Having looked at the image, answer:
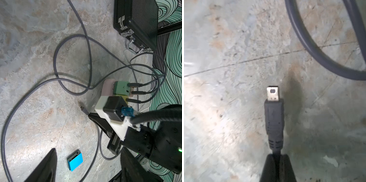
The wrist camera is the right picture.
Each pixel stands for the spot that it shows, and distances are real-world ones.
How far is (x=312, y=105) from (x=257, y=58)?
45 mm

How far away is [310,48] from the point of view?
0.324 ft

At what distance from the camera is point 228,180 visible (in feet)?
0.385

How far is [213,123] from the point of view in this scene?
0.109 meters

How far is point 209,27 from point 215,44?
10 mm

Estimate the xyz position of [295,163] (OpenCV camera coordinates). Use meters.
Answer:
(0.014, 0.045, 0.115)

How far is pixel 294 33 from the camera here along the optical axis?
9.7cm

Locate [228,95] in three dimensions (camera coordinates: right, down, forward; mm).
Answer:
(-30, 2, 105)

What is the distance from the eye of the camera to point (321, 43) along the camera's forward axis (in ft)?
0.322

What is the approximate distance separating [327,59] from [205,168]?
0.344ft

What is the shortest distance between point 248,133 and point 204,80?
0.042m

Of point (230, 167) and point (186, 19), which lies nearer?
point (186, 19)

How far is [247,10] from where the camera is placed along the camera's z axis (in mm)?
94

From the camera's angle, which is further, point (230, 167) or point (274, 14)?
point (230, 167)

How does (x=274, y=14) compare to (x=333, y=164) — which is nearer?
(x=274, y=14)

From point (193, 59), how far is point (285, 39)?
0.193 ft

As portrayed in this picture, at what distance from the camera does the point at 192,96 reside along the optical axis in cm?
10.5

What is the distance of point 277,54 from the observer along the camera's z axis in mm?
99

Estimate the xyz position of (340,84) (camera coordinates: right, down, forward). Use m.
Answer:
(0.042, -0.004, 0.104)

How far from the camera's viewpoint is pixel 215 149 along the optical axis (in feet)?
0.369

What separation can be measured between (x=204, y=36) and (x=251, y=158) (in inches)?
3.16
